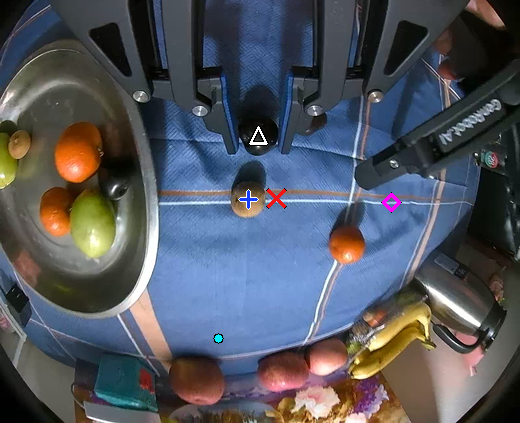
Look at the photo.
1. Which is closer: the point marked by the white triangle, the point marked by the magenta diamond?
The point marked by the white triangle.
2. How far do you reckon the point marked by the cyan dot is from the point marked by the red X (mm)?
178 mm.
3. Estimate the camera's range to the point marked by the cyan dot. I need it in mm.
191 mm.
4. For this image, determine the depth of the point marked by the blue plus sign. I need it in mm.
133 mm.
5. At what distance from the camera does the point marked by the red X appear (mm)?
159 mm.
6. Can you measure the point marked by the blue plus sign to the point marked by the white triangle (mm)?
42 mm.
